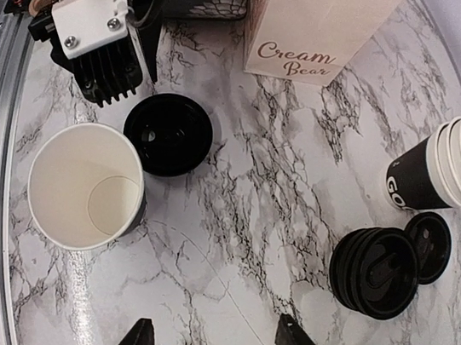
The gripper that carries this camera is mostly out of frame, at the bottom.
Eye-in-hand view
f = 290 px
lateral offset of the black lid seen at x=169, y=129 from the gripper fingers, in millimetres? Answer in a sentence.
To line the gripper up with the black lid seen at x=169, y=129, it needs to move 45mm to the left.
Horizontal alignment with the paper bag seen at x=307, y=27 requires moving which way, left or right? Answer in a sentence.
Measured against the claw, the paper bag seen at x=307, y=27 lies right.
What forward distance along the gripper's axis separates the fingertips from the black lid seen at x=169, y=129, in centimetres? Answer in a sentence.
Moving straight along its axis, the tool tip reaches the level of the black lid seen at x=169, y=129 after 23.9cm.
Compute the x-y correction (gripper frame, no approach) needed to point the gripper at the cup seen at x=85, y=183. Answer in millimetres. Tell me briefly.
Move 125mm to the left and 32mm down.
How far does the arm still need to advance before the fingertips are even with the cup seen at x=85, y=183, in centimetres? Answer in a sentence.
Moving straight along its axis, the tool tip reaches the level of the cup seen at x=85, y=183 after 18.5cm.
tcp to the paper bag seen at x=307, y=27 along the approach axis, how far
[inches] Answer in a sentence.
For the fingertips to be even with the paper bag seen at x=307, y=27, the arm must advance 8.8in.
